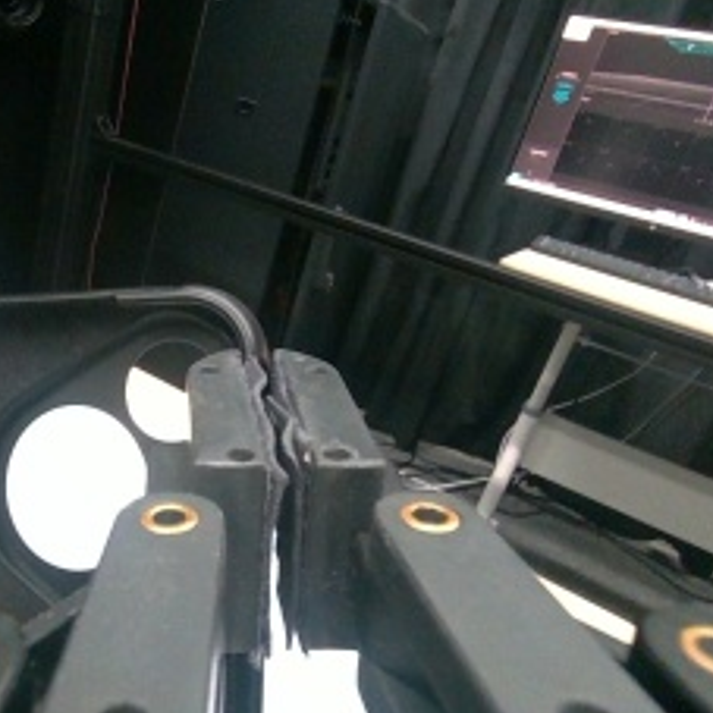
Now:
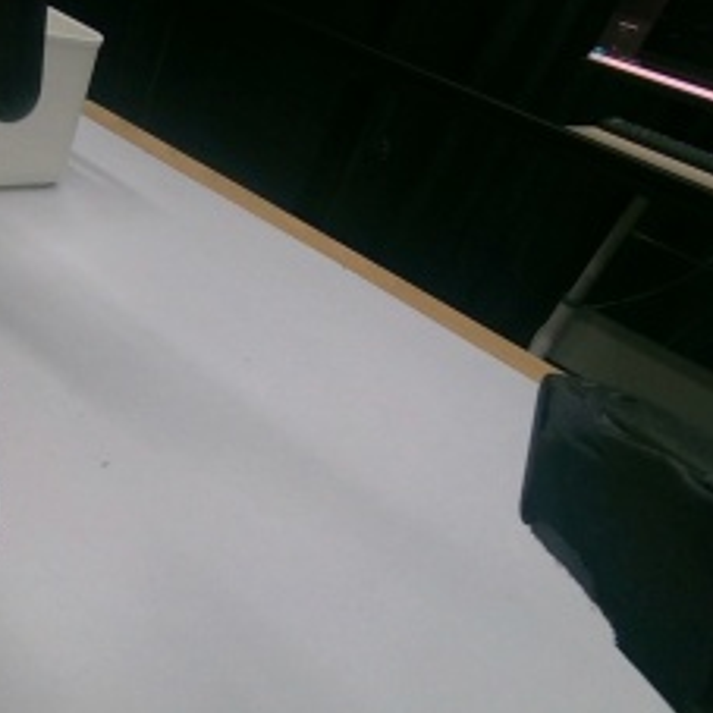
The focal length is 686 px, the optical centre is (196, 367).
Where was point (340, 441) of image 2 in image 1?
out of view
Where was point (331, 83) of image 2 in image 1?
[269, 225]
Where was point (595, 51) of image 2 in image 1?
[512, 177]
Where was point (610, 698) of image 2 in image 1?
out of view
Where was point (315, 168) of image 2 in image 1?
[263, 305]
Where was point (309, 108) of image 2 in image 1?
[250, 250]
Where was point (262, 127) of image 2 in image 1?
[206, 271]
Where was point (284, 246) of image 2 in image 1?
hidden
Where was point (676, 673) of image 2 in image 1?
on the gripper
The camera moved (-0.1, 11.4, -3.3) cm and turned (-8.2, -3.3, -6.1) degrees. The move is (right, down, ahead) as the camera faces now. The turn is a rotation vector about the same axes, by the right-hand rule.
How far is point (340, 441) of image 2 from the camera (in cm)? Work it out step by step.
Same point in image 1: out of view, so can't triangulate
Depth by eye: about 30.4 cm
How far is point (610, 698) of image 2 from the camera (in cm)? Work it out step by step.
Same point in image 1: out of view, so can't triangulate
Depth by eye: about 22.6 cm
